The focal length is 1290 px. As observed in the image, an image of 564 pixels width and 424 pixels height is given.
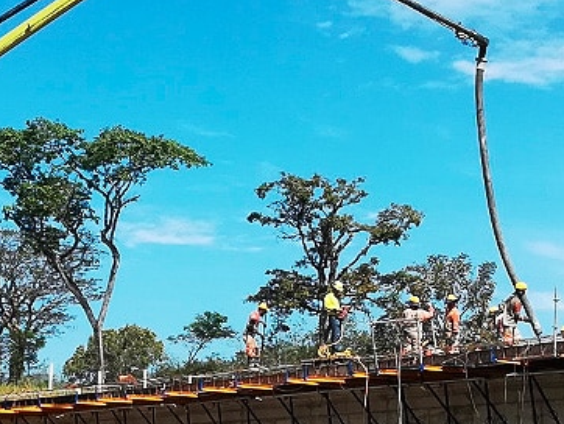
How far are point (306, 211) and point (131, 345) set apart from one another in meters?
18.3

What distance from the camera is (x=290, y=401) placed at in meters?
29.9

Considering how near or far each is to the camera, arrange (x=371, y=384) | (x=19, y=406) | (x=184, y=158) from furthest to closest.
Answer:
(x=184, y=158), (x=19, y=406), (x=371, y=384)

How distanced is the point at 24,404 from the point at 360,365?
427 inches

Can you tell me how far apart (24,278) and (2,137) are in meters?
9.78

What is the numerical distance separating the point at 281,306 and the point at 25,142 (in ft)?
52.0

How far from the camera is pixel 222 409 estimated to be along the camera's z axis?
103 feet

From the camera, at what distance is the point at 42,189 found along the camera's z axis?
216ft

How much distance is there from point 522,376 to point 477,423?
1672 mm

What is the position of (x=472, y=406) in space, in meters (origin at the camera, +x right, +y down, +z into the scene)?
(4.01, 4.08, 27.10)

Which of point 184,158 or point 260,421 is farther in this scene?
point 184,158

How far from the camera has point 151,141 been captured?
216 feet

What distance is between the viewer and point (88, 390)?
108 ft

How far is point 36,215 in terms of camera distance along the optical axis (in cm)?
6615

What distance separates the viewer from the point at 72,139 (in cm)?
6671

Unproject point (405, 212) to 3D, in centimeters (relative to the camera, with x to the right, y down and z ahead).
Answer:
(611, 6, 6422)

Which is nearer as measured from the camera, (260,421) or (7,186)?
(260,421)

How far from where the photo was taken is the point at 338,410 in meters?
29.2

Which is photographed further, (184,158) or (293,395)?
(184,158)

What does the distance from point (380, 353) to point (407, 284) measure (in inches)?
1538

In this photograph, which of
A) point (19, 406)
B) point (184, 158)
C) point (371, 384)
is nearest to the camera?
point (371, 384)

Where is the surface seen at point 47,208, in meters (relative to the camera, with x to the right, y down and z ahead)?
(-11.99, -0.21, 65.52)

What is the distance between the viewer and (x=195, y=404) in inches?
1239
